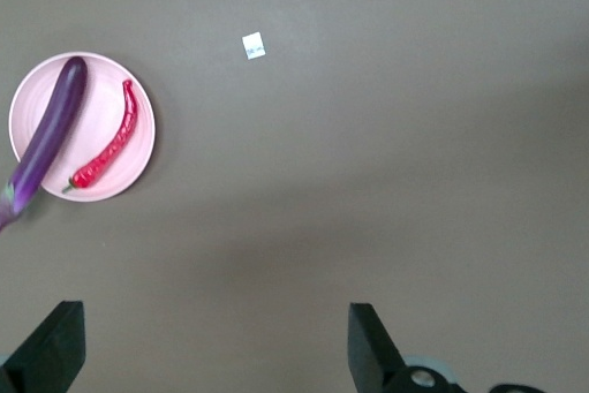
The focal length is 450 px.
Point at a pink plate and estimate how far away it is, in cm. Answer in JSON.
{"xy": [103, 106], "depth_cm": 61.0}
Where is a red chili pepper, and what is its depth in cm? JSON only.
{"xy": [96, 167], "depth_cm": 60.2}
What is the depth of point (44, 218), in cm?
63.4
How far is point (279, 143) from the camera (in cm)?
61.1
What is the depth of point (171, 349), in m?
0.645
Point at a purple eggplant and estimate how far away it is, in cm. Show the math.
Location: (67, 95)
Endpoints: (3, 228), (84, 62)
Size in pixels = sqrt((84 - 3)**2 + (228 - 62)**2) = 185 px
Physical size ~ 24.0 cm
Depth = focal length * physical size / size in pixels = 450 * 24.0 / 185 = 58.4 cm
